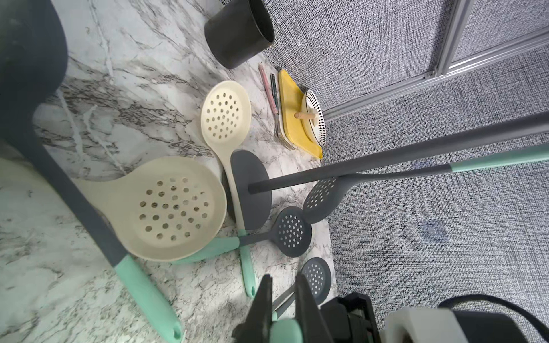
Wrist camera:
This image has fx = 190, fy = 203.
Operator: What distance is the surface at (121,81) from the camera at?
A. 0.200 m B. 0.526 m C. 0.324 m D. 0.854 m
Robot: A
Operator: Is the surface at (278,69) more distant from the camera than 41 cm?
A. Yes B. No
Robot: A
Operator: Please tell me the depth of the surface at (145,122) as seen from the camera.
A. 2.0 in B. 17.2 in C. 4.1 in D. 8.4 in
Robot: D
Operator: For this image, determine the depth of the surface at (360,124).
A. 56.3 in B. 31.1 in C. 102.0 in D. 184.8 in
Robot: B
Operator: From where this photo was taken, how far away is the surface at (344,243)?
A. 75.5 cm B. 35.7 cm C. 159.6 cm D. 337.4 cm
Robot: A
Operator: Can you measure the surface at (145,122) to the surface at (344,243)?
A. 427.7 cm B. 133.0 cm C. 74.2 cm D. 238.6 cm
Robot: C
